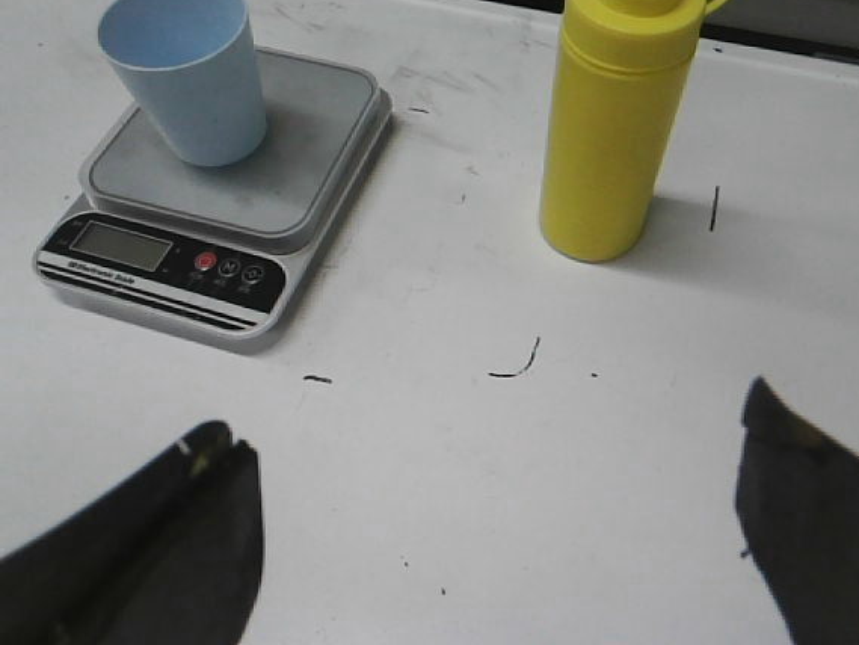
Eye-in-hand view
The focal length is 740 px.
With x growing to the right, is centre_x minus the cup's x less than zero? -> no
If this photo were turned upside down, would the bottle at 631,18 show up to the left or right of the cup? -> left
